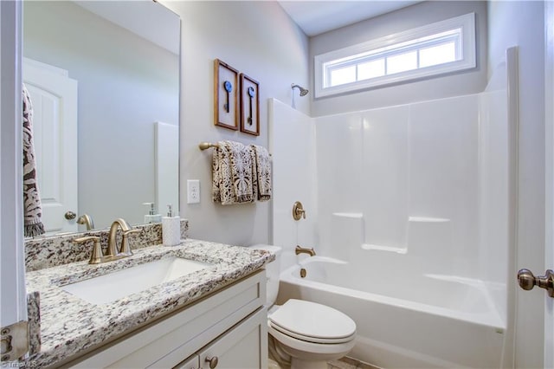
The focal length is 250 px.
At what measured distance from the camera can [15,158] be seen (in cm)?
32

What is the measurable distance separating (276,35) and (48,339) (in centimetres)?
234

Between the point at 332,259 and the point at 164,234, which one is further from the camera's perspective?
the point at 332,259

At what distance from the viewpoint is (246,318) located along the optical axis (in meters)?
0.91

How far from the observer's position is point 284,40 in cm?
227

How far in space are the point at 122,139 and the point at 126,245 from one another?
0.46 metres

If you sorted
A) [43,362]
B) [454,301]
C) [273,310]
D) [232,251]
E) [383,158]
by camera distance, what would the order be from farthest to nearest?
[383,158]
[454,301]
[273,310]
[232,251]
[43,362]

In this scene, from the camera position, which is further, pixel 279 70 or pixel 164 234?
pixel 279 70

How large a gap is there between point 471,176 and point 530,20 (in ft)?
4.00

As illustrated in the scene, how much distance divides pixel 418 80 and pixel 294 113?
117 cm

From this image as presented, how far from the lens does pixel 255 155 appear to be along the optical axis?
5.31 ft

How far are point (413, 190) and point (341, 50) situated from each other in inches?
62.4

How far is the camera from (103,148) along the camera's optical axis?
1032 millimetres

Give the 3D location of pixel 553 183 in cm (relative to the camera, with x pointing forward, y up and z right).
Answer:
(67, 0, 74)

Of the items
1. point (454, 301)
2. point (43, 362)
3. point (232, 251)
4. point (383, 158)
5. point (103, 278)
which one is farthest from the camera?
point (383, 158)

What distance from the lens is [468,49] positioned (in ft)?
6.96

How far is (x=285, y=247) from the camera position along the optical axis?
214 centimetres

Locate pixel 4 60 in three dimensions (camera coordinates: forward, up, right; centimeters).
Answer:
(31, 15, -33)

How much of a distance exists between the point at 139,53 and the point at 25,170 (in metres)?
0.92

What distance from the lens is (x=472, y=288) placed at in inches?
74.7

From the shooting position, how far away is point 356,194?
2.48 meters

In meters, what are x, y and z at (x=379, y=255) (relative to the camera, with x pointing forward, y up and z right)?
(2.31, -0.66, 0.94)

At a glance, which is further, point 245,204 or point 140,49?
point 245,204
